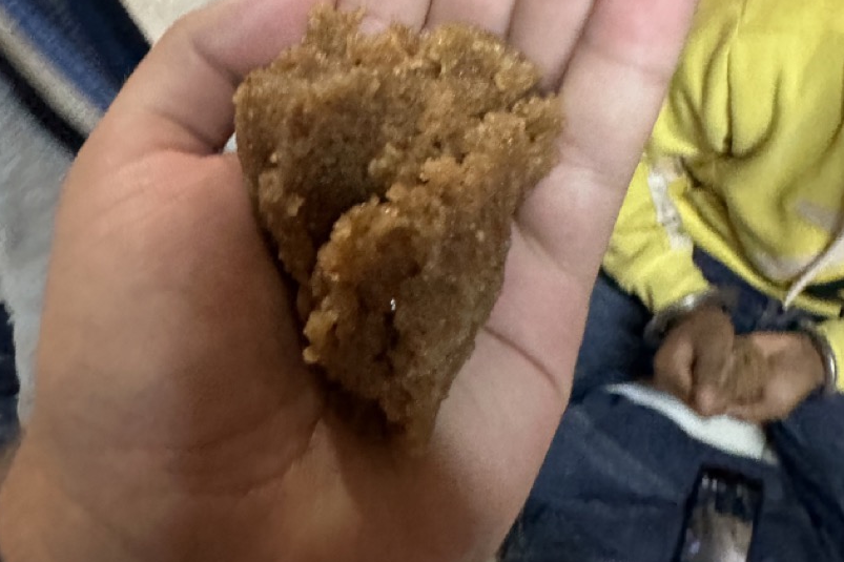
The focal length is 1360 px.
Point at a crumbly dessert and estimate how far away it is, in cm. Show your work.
Position in the image: (394, 195)
Endpoints: (394, 26), (394, 430)
Size in pixels = 430 − 26 = 404 px
True size ≈ 7.5 cm
Distance from the camera = focal length × true size / size in pixels = 1360 × 7.5 / 404 = 25.2 cm
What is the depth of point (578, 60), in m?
0.279
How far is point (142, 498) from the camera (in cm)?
25.5
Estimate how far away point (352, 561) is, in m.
0.261
